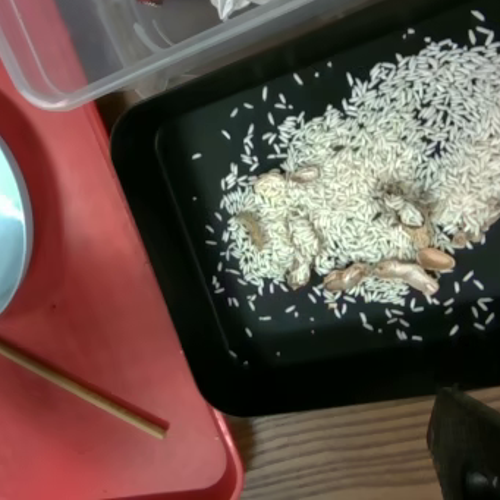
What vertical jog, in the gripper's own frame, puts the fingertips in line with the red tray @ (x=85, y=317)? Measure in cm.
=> down by 12.2
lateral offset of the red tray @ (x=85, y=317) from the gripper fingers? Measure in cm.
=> left by 8.3
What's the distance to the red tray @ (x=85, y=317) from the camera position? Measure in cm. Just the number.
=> 33.8
